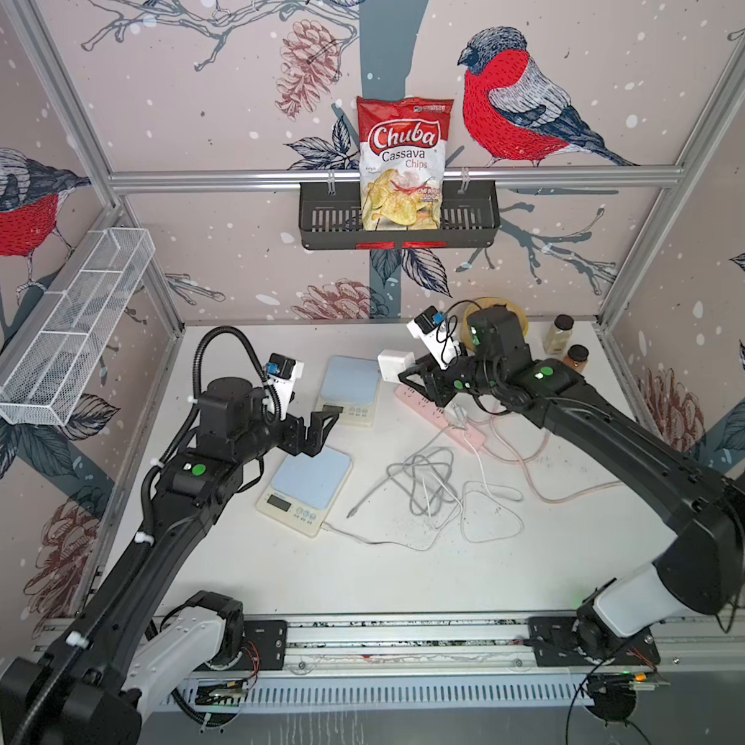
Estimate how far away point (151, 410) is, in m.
1.12
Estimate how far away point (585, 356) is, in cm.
102.6
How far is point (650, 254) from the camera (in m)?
1.08
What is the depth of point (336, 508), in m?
0.90
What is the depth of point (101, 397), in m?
0.95
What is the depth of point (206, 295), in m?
1.21
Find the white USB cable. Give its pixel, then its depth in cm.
(432, 547), 85.3 cm
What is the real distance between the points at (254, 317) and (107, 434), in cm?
47.9
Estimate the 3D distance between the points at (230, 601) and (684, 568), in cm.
59.3
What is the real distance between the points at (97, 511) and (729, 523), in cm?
103.8
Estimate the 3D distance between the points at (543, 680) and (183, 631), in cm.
55.9
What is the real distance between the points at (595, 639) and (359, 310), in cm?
88.4
